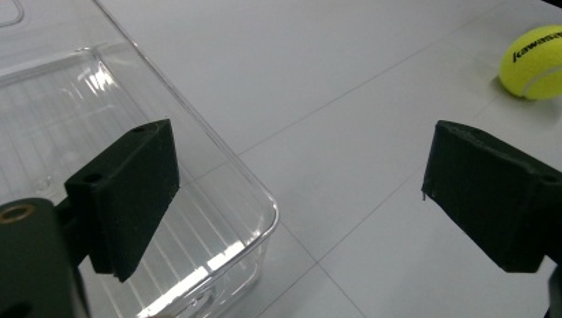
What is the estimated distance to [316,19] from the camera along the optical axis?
342 millimetres

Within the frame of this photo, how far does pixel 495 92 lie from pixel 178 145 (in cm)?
31.3

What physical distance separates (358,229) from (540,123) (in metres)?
0.229

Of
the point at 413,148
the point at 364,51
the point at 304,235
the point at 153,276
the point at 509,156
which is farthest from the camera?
the point at 364,51

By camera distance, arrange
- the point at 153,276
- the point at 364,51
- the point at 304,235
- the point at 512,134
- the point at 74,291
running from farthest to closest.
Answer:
the point at 364,51, the point at 512,134, the point at 304,235, the point at 153,276, the point at 74,291

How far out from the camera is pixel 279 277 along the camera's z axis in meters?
0.168

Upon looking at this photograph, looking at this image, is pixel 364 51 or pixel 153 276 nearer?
pixel 153 276

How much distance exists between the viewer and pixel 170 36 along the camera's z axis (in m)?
0.288

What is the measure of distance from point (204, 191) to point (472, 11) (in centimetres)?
44.7

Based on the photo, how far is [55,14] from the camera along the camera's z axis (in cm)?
28.8

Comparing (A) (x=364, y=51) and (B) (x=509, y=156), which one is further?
(A) (x=364, y=51)

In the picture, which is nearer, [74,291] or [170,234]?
[74,291]

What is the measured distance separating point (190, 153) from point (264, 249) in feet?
0.280

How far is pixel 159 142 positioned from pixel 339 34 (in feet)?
0.971

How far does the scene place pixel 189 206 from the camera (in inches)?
7.24

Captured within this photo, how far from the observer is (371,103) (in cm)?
26.7

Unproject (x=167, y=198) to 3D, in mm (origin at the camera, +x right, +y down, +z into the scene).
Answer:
(-35, 12, 92)

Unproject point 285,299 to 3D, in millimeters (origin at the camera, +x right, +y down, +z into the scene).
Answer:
(2, 78, 162)

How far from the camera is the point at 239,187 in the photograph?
197 millimetres

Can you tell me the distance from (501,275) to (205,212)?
190 millimetres

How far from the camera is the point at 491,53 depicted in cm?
34.7

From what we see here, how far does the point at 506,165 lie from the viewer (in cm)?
6.9

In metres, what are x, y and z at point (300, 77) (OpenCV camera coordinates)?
(0.018, -0.076, 0.276)
